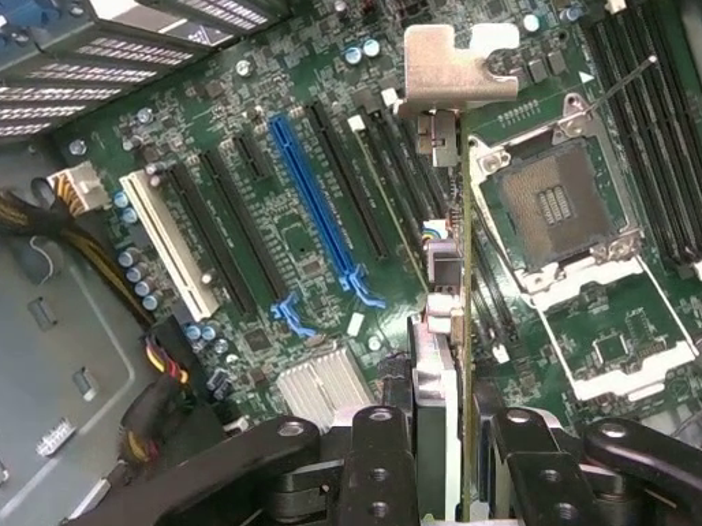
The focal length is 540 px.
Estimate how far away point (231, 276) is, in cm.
29.0
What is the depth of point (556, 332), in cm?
30.4
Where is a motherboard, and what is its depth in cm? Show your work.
Pixel: (284, 215)
Edge pixels: (193, 348), (698, 85)
Apparent size = sqrt((698 - 193)**2 + (348 - 85)**2) = 569 px
Actual size ~ 30.6 cm
Depth = focal length * actual size / apparent size = 540 * 30.6 / 569 = 29.0 cm
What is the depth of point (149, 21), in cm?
19.1
